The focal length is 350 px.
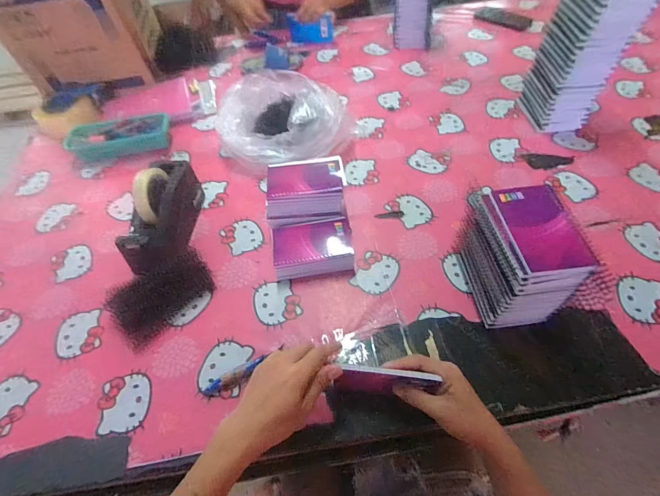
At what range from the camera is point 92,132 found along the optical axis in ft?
2.63

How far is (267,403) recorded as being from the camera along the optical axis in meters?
0.38

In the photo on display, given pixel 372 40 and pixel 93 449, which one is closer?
pixel 93 449

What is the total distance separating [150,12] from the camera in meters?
1.05

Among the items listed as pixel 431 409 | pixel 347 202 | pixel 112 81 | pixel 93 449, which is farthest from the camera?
pixel 112 81

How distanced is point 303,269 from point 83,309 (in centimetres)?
38.1

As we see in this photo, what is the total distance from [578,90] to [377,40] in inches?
23.53

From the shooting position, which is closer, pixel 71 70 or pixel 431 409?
pixel 431 409

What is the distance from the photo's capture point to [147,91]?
94.2cm

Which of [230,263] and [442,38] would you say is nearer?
[230,263]

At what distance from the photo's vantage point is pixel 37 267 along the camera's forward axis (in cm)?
64.8

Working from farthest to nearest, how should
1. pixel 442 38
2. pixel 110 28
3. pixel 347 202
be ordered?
pixel 442 38
pixel 110 28
pixel 347 202

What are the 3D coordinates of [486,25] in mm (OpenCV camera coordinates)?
(492, -697, 1090)

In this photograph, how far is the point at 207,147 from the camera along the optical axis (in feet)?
2.73

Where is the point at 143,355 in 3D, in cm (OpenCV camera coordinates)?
(-28.5, 16.5, 53.1)

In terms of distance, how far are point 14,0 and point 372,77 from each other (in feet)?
2.78

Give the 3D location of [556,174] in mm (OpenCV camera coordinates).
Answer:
(460, -150, 705)

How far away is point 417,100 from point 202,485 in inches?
34.88

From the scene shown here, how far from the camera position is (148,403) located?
1.618 ft

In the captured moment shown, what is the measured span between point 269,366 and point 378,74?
2.812 feet

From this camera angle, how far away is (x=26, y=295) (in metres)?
0.62

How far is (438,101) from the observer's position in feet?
2.87

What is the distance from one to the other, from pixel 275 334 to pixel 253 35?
3.302 feet
